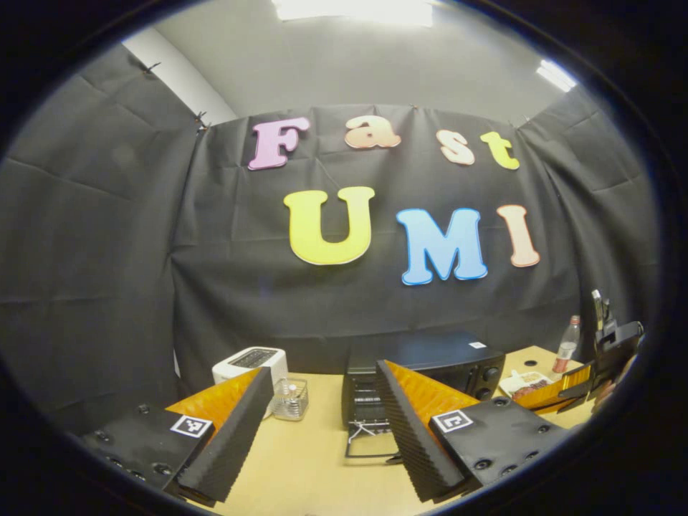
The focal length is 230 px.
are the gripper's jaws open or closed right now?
the gripper is open, with a wide gap between its two jaws.
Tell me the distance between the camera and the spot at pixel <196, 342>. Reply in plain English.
From the viewpoint of this photo, the spot at pixel <196, 342> is 28.9 inches away.
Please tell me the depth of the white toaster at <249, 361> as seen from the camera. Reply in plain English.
From the viewpoint of this photo, the white toaster at <249, 361> is 19.7 inches away.
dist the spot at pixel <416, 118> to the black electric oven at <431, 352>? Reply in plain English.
The Euclidean distance from the spot at pixel <416, 118> to the black electric oven at <431, 352> measures 51.7 inches.
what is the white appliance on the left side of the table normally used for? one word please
toasting
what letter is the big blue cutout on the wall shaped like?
a capital m
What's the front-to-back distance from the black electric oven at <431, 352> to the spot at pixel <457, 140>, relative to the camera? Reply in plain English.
The difference in camera distance, the spot at pixel <457, 140> minus the black electric oven at <431, 352>, is 20.9 inches.
